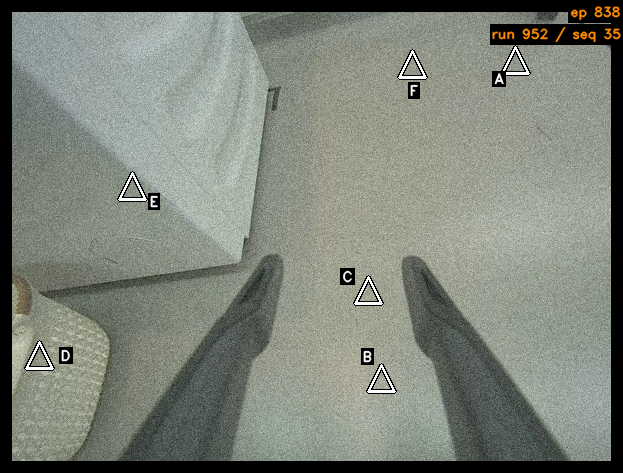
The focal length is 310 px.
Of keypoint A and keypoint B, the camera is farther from keypoint A.
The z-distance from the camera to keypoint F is 647 mm.
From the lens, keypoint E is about 301 mm away.
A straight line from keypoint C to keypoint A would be 534 mm long.
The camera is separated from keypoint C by 394 mm.
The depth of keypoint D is 332 mm.
